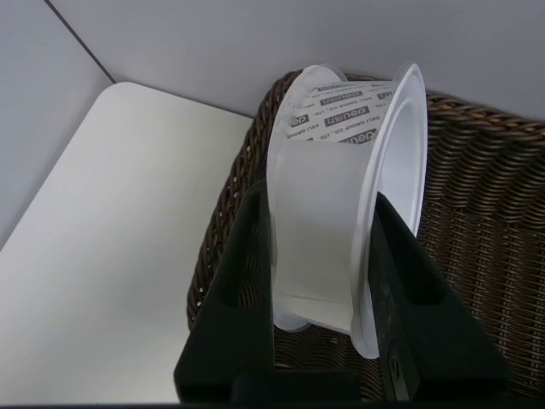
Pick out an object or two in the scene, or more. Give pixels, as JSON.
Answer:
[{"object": "white tape roll", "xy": [332, 216]}]

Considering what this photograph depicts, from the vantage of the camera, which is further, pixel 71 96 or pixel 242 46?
pixel 71 96

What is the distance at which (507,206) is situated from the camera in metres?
0.281

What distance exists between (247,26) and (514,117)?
18.6cm

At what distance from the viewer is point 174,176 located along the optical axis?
36.1 centimetres

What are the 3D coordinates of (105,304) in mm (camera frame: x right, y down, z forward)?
(-146, 88, 324)

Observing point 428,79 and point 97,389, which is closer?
point 428,79

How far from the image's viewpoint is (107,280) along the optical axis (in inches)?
13.05

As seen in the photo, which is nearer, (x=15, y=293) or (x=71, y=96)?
(x=15, y=293)

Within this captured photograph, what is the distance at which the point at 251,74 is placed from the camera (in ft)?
1.006

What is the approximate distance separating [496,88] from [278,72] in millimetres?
154

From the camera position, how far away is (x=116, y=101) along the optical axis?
0.402 metres

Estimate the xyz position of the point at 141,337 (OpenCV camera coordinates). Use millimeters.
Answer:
(-110, 112, 310)

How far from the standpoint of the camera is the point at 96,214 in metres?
0.357

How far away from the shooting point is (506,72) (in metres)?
0.201

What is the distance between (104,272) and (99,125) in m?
0.160

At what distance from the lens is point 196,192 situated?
352 millimetres

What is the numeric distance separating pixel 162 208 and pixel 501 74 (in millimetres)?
288
